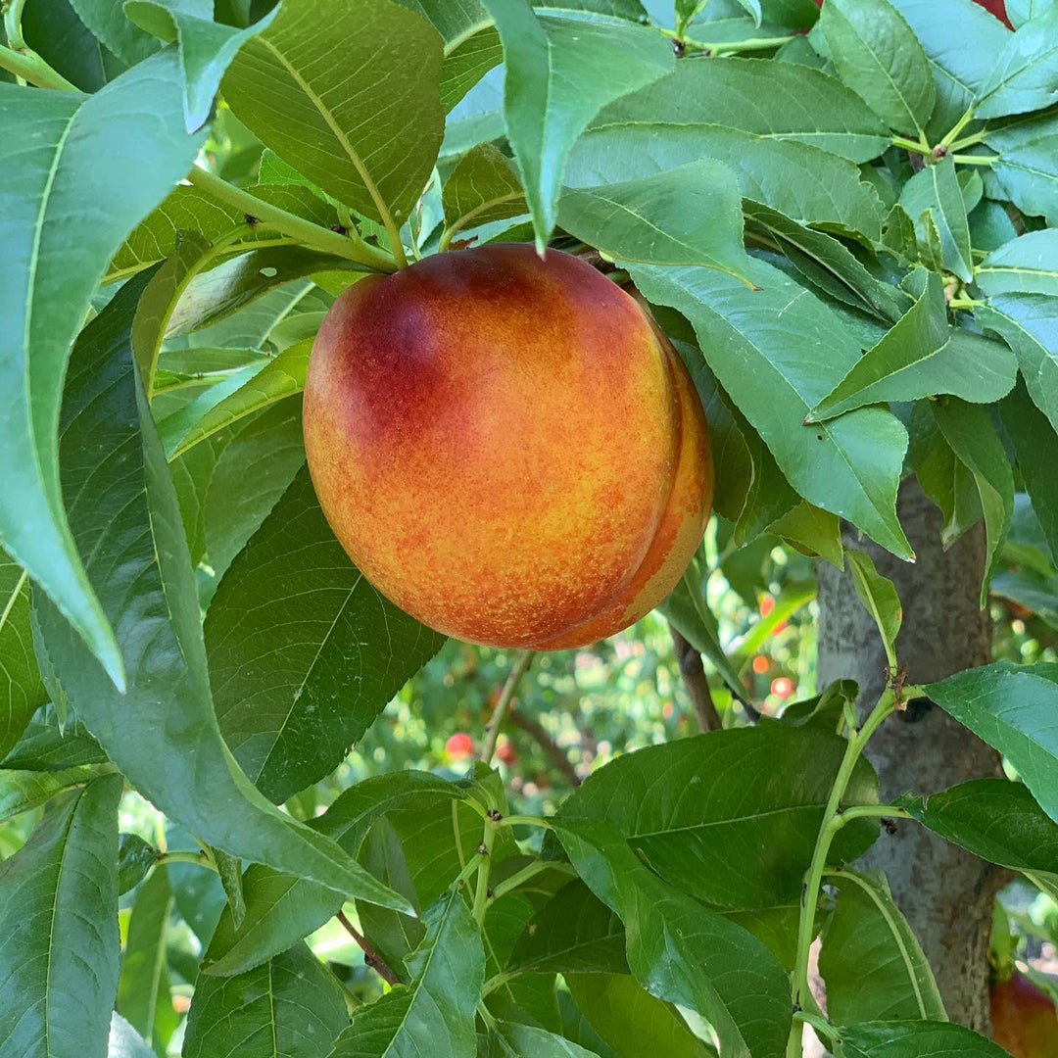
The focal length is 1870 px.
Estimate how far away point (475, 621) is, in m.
0.360
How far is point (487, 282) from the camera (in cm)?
35.0
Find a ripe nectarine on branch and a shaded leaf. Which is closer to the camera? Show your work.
Ripe nectarine on branch: pixel (507, 447), depth ~ 33.9 cm
Shaded leaf: pixel (157, 622), depth ~ 30.7 cm
Compare the depths: 30.7 < 33.9
Answer: shaded leaf
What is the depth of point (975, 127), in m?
0.467
